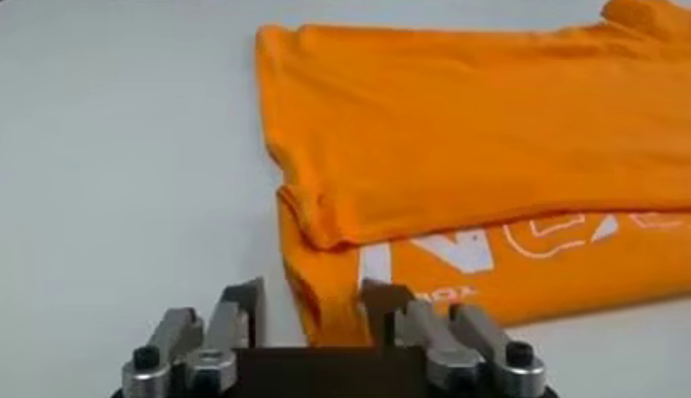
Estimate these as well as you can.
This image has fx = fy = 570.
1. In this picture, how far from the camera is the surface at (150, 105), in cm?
About 36 centimetres from the camera.
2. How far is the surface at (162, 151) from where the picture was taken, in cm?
Close to 32 centimetres.
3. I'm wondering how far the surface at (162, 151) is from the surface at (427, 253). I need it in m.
The distance is about 0.16 metres.
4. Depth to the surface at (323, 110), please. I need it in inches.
The surface at (323, 110) sits about 14 inches away.
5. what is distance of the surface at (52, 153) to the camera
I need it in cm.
The camera is 31 centimetres from the surface at (52, 153).
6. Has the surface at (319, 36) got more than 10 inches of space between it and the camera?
yes
